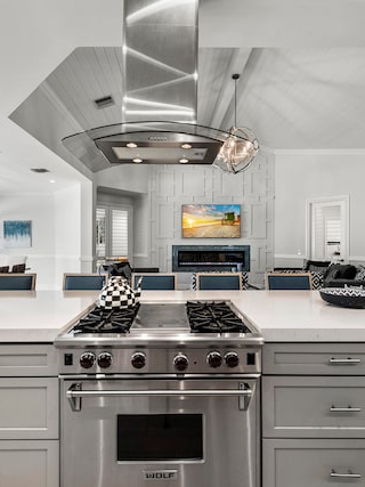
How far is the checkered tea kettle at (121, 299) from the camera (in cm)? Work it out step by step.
Opposite edges: (98, 298), (139, 297)
Physical size: about 21.8 cm
Size in the image = sqrt((139 - 98)^2 + (298 - 297)^2) = 41 px
Focal length: about 320 px
Depth = focal length * physical size / size in the image = 320 * 21.8 / 41 = 170.1 cm
